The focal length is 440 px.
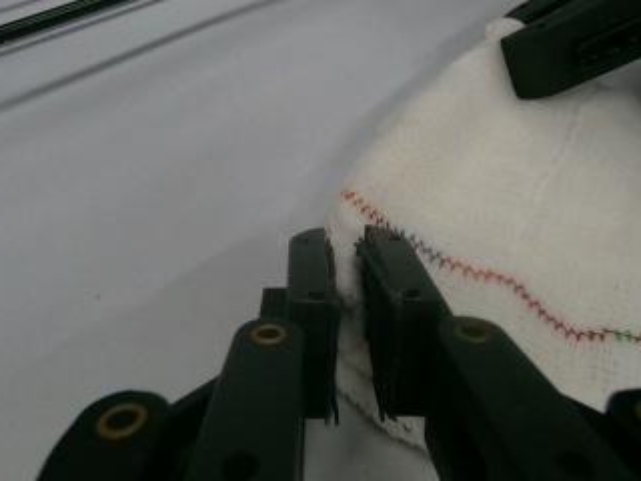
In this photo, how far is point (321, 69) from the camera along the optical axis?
15.5cm

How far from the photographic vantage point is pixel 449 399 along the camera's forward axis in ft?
0.21

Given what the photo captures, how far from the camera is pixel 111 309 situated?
0.10m

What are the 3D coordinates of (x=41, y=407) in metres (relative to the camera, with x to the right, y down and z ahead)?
(-0.060, 0.036, 0.090)

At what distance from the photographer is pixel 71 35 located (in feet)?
0.46

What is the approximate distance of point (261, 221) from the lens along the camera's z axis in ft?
0.40

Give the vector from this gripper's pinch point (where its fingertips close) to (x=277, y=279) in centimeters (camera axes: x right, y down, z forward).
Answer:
(-1.6, 0.3, 0.1)

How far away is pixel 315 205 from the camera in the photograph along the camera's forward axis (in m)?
0.13

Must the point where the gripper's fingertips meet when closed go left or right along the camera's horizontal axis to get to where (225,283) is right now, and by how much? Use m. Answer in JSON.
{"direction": "left", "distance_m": 0.029}

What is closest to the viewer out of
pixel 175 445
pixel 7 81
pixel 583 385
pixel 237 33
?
pixel 175 445

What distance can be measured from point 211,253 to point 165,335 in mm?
24

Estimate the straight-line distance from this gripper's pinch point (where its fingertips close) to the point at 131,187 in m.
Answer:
0.06

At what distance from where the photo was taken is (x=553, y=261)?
0.10m

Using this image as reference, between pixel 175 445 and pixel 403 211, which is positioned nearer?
pixel 175 445

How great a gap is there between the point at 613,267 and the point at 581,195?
21 mm

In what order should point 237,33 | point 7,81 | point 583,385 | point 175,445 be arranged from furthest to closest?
point 237,33 > point 7,81 > point 583,385 > point 175,445

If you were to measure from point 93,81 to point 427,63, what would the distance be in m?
0.12

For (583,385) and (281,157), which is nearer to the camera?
(583,385)

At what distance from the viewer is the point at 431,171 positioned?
106mm

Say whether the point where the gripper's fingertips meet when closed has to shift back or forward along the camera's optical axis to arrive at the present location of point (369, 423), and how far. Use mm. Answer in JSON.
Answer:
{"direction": "back", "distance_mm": 22}

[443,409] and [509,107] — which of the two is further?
[509,107]

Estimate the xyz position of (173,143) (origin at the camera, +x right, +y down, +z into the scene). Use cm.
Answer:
(-4.4, -2.9, 12.8)

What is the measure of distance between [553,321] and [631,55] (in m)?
0.08

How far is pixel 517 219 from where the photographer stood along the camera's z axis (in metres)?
0.10

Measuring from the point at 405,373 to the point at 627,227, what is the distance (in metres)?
0.08

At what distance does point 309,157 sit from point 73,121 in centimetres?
7.1

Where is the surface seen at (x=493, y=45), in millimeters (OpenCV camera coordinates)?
(56, -63, 142)
